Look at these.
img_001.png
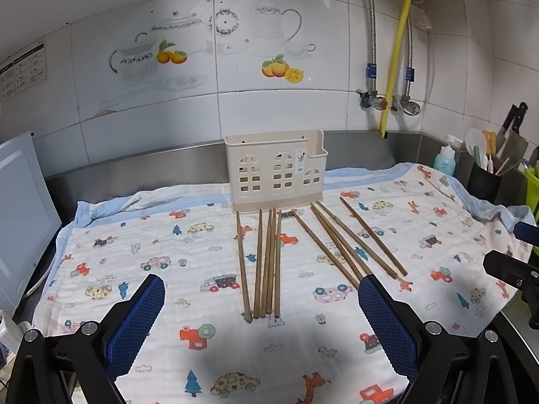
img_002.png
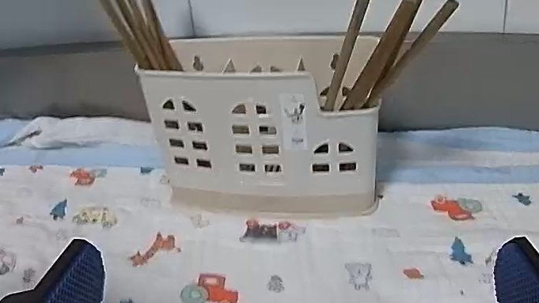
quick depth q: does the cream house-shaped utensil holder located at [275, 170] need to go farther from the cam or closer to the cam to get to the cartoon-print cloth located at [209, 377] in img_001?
Closer.
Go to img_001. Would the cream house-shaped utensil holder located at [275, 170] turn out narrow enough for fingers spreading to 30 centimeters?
Yes.
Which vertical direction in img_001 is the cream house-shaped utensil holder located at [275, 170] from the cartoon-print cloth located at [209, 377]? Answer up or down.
Up.
